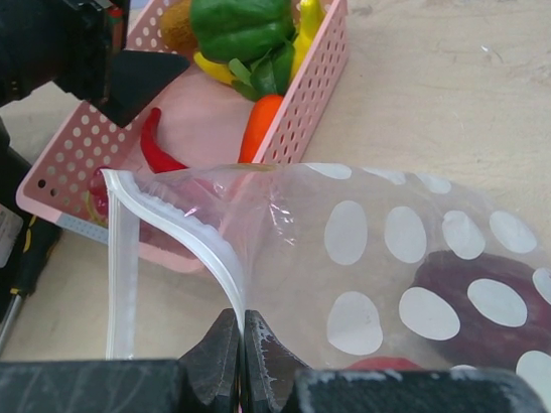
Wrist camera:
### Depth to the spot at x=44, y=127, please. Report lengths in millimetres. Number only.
541

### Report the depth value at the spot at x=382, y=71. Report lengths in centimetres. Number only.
43.2

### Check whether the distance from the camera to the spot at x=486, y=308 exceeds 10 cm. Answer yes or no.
yes

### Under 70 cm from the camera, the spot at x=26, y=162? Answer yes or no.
yes

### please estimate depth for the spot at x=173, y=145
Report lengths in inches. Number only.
17.9

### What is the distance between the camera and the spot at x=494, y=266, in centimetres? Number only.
27.7

